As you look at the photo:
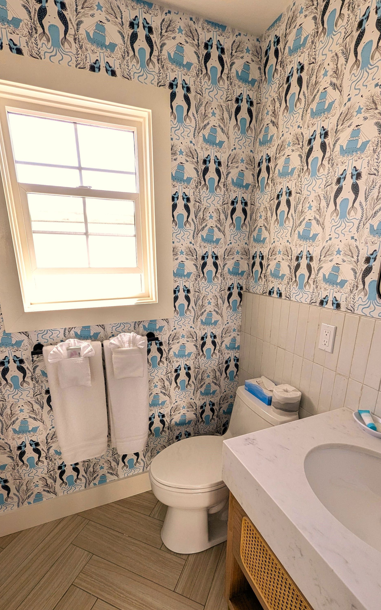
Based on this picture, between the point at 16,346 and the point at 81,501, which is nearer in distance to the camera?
the point at 16,346

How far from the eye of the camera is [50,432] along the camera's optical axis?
1.46 metres

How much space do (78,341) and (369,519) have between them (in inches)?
49.6

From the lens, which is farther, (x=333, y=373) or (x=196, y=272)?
(x=196, y=272)

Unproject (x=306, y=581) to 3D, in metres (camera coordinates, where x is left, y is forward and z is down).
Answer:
(-0.25, 0.61, 0.60)

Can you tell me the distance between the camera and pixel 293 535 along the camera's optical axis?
0.65 meters

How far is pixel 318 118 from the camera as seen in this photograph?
3.82ft

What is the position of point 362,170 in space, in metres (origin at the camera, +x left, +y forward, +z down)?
(-0.62, 1.02, -0.48)

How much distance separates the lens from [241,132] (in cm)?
151

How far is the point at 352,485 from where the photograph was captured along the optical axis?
2.88 ft

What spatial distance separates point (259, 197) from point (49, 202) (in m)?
1.07

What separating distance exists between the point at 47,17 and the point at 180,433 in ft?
6.86

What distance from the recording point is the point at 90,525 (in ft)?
4.99

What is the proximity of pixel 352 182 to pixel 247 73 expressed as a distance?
89cm

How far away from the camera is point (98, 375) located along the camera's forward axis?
4.57 ft

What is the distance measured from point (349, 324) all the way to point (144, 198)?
3.66 ft

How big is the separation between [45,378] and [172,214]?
40.8 inches

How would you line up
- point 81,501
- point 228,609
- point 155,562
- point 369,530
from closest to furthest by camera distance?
point 369,530 → point 228,609 → point 155,562 → point 81,501

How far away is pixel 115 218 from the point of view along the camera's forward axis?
4.74 feet

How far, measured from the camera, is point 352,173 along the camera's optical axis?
105 cm

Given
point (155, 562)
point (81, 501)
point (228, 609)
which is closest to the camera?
point (228, 609)

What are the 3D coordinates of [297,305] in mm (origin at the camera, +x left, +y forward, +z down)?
(-505, 1334, 1)

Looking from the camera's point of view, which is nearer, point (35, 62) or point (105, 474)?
point (35, 62)
